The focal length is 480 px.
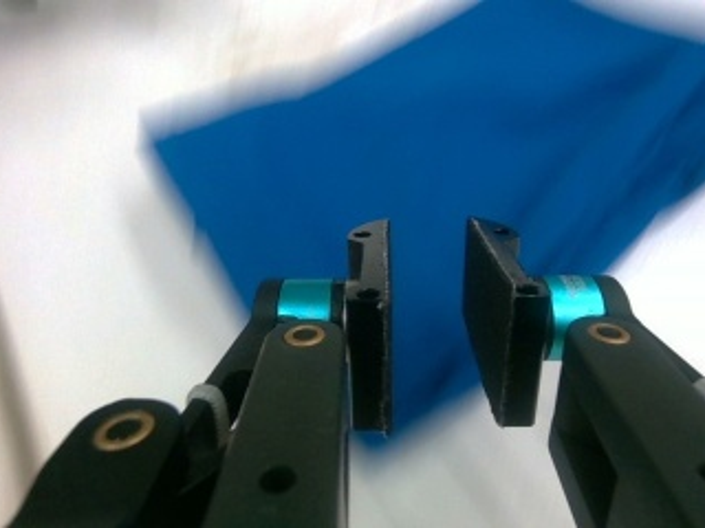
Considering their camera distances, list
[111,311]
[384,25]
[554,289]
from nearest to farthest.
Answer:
[554,289] < [111,311] < [384,25]

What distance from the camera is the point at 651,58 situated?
195mm

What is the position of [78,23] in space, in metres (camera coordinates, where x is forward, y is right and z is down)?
(0.339, -0.188, -0.166)

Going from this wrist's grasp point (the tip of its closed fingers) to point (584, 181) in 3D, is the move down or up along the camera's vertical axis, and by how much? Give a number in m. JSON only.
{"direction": "up", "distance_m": 0.037}

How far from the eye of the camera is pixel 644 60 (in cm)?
19.6

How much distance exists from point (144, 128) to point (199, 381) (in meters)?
0.150

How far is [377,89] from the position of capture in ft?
0.744

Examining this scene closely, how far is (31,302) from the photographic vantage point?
20.7 centimetres

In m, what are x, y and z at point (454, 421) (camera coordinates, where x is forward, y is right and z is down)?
(0.147, 0.032, 0.049)

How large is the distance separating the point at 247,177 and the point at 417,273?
0.089 meters

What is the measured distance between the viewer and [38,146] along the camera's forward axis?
0.267 metres

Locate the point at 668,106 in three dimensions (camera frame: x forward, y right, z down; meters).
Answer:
(0.175, 0.121, -0.060)

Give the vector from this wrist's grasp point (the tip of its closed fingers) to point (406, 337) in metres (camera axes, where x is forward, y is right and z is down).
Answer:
(0.054, 0.003, 0.019)

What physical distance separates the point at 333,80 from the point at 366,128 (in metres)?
0.041

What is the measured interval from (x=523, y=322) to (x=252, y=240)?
13.8 cm

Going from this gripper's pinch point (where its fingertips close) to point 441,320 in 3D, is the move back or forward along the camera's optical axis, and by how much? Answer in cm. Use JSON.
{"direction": "forward", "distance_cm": 5.4}

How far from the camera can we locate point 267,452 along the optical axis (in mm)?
52

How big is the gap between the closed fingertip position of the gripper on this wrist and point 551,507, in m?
0.074

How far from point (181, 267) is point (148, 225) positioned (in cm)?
3.2

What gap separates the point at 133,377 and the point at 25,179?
0.145 meters

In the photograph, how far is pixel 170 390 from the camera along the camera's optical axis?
171mm

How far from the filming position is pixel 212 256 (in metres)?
0.196

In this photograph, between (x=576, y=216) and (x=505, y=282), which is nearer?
(x=505, y=282)

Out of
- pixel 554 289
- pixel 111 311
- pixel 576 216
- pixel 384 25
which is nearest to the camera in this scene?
pixel 554 289

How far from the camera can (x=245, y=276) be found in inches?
7.38

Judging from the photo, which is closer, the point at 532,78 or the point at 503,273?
the point at 503,273

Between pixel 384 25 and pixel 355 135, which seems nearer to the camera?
pixel 355 135
